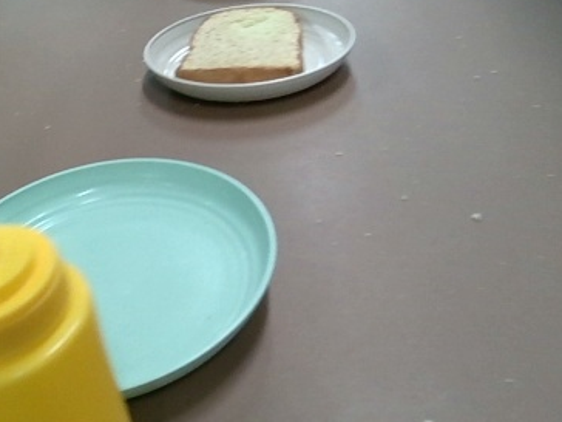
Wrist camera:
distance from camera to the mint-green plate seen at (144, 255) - 356 millimeters
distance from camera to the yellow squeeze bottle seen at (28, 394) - 127 millimeters
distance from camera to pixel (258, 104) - 525 millimeters
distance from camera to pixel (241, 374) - 293 millimeters
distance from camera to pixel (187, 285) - 337 millimeters
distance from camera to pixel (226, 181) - 380 millimeters
